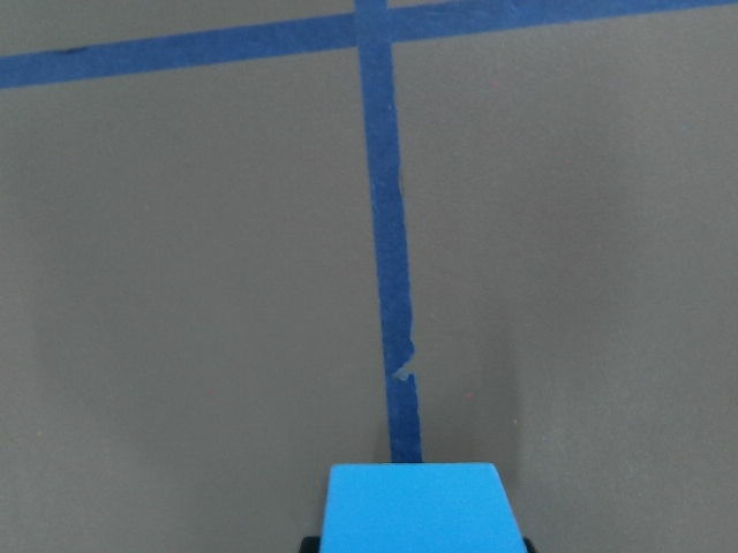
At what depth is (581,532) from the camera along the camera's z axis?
0.545 ft

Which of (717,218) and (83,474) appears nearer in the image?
(717,218)

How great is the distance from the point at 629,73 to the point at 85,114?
16.6 centimetres

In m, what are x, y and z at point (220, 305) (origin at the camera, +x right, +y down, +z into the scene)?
(-0.047, 0.010, 0.169)

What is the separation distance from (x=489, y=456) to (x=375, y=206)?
3.38 inches

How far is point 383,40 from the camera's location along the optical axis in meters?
0.16

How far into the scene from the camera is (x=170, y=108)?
165 mm

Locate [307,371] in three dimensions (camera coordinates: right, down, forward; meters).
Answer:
(-0.020, 0.031, 0.169)

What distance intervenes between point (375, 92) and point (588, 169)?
0.07 m

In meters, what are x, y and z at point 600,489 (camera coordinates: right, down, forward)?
(0.072, 0.067, 0.165)

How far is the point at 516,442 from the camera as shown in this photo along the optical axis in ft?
0.54

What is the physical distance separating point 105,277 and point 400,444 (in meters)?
0.11

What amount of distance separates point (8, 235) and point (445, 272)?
0.466 feet

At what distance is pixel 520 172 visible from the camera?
15.9cm

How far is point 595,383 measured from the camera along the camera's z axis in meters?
0.16

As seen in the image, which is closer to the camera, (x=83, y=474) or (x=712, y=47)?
(x=712, y=47)

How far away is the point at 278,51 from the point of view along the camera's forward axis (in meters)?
0.16

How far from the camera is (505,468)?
0.546 ft

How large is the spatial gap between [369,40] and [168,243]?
88 millimetres

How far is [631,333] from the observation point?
0.16 m
